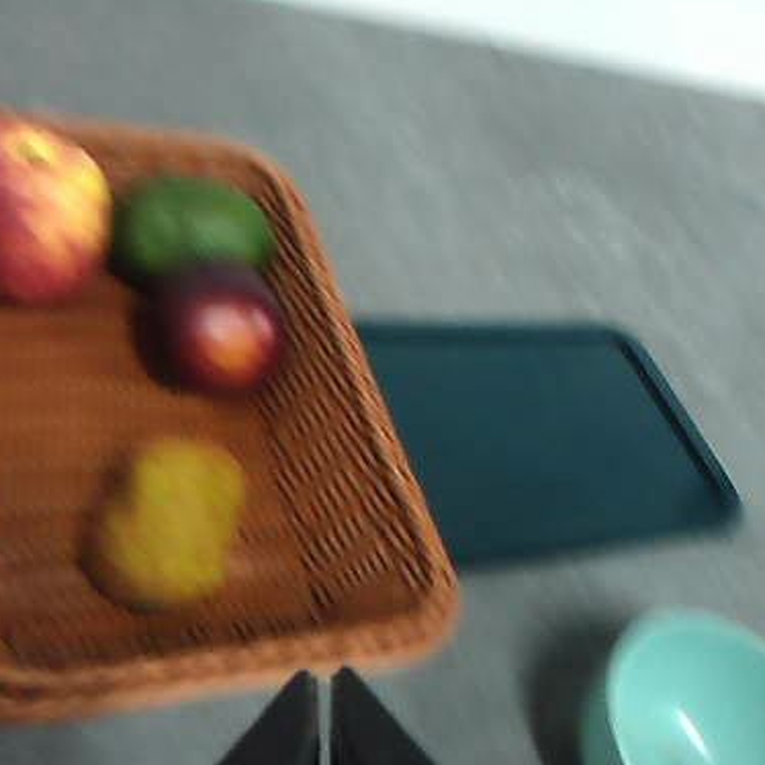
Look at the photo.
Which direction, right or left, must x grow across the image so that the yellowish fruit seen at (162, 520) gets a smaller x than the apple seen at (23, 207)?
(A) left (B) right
(A) left
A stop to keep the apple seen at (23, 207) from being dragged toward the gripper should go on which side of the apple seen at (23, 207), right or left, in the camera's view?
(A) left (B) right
(B) right
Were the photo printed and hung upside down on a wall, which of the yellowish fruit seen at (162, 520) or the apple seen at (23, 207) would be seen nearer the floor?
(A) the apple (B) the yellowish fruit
(A) the apple
